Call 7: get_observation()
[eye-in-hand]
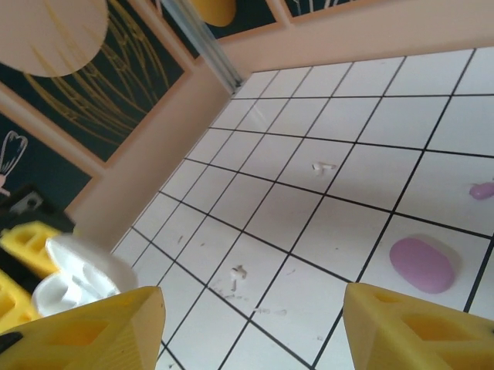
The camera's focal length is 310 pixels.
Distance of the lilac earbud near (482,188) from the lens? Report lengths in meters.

The range from the camera to the lilac earbud near (482,188) is 0.320 metres.

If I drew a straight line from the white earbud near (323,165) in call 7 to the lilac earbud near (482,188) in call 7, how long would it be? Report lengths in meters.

A string stretched from the white earbud near (323,165) in call 7 to the lilac earbud near (482,188) in call 7 would measure 0.205 metres.

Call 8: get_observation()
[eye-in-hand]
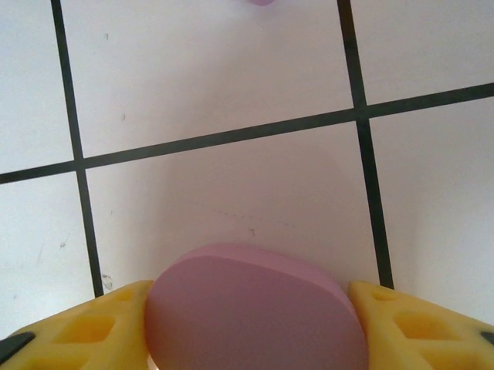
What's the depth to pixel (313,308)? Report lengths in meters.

Looking through the camera, pixel (313,308) is about 0.077 metres away.

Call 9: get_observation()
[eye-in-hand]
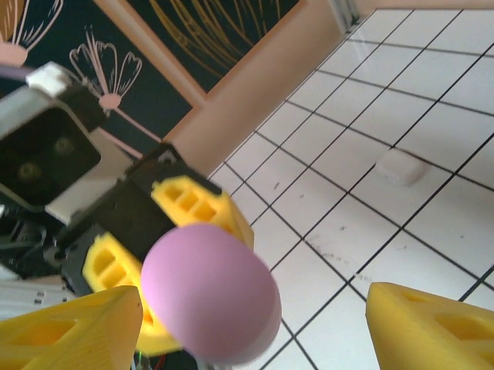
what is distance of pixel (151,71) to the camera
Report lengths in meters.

The depth of pixel (151,71) is 0.623 metres.

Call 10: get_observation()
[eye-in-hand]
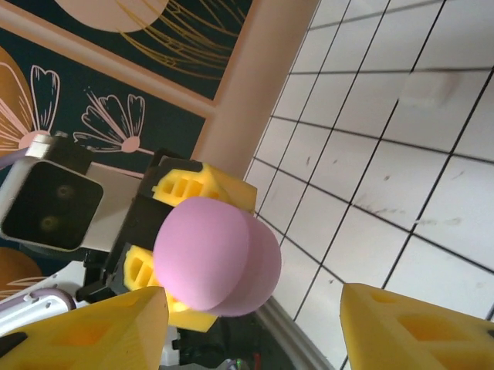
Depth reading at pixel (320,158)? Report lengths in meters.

The camera is separated from pixel (320,158) by 0.516 metres.

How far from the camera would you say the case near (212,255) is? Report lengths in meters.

The range from the camera to the case near (212,255) is 0.111 metres.

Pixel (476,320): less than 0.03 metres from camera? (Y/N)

N

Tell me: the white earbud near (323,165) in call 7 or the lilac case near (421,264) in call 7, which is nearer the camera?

Between the white earbud near (323,165) in call 7 and the lilac case near (421,264) in call 7, the lens is nearest to the lilac case.

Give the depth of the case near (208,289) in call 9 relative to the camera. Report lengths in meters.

Relative to the camera, the case near (208,289) in call 9 sits at a depth of 0.105 metres.

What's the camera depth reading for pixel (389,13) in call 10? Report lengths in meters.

The depth at pixel (389,13) in call 10 is 0.476 metres.

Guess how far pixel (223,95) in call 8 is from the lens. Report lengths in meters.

The distance between the lens and pixel (223,95) in call 8 is 0.102 metres.

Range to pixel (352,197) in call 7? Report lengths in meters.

Pixel (352,197) in call 7 appears at a camera distance of 0.413 metres.

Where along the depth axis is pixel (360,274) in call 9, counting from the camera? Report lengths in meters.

The distance from the camera to pixel (360,274) in call 9 is 0.393 metres.

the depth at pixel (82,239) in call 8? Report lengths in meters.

The depth of pixel (82,239) in call 8 is 0.113 metres.

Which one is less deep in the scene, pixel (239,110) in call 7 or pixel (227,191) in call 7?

Comparing how far pixel (239,110) in call 7 and pixel (227,191) in call 7 are from the camera, the nearer is pixel (227,191) in call 7.

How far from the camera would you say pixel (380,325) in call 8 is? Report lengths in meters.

The depth at pixel (380,325) in call 8 is 0.065 metres.

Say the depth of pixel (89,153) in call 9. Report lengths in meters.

The image puts pixel (89,153) in call 9 at a depth of 0.150 metres.

